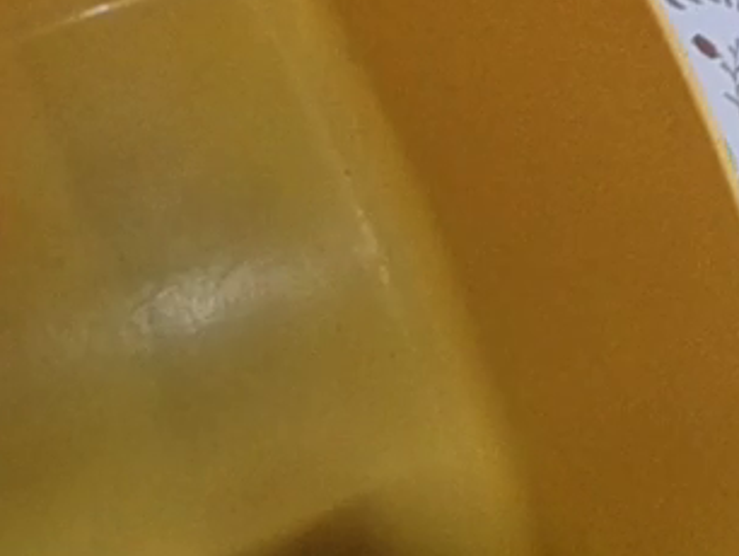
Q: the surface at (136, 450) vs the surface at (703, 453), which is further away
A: the surface at (136, 450)
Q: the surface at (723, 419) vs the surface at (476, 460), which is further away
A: the surface at (476, 460)
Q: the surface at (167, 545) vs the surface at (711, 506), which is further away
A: the surface at (167, 545)
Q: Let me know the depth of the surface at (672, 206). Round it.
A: 12cm
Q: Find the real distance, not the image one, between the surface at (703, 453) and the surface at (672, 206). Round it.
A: 4cm
